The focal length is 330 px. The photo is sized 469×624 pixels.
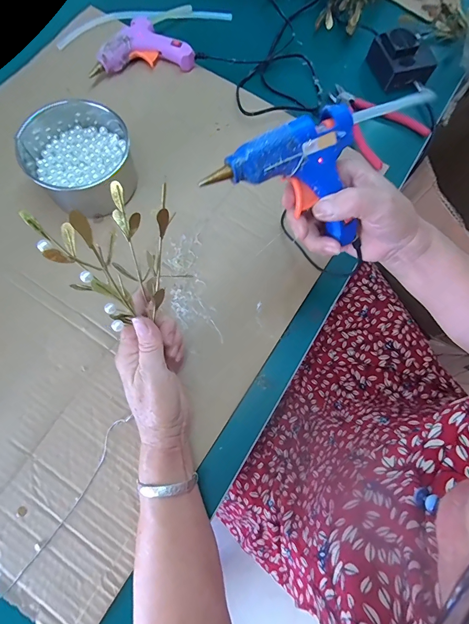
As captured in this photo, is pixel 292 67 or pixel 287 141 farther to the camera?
pixel 292 67

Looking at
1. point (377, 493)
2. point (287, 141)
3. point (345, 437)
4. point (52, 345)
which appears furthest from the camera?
point (345, 437)

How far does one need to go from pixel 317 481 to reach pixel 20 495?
0.33 meters

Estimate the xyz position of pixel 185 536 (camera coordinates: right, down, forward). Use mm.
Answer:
(-43, 196, 287)

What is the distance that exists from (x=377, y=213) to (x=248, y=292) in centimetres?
17.4

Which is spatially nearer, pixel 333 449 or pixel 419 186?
pixel 333 449

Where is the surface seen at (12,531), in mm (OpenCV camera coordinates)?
(-213, 211, 315)

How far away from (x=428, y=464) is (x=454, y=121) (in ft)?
3.02

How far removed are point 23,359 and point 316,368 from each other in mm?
430

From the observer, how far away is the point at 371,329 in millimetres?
546

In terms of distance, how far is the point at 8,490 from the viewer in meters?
0.32

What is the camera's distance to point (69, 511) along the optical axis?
0.32 m

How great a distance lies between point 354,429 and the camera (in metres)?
0.43

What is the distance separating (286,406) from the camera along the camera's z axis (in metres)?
0.54

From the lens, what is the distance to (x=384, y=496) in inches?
10.09

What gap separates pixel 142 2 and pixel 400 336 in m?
0.91

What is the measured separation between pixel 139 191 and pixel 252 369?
27.7 cm

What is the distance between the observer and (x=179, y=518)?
11.30 inches

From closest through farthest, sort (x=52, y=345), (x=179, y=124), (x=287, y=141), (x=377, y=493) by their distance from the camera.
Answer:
(x=287, y=141) < (x=377, y=493) < (x=52, y=345) < (x=179, y=124)

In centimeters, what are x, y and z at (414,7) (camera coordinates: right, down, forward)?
(32.3, -54.7, 58.9)

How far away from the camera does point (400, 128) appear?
19.55 inches

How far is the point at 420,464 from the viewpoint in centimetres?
25.4
